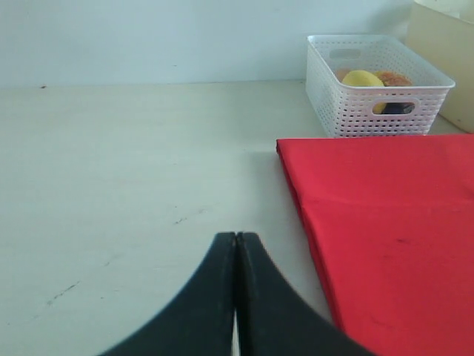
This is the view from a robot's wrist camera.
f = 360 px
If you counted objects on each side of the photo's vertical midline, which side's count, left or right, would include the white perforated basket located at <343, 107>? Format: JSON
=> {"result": "right"}
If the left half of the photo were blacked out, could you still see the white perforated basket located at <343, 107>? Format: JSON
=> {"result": "yes"}
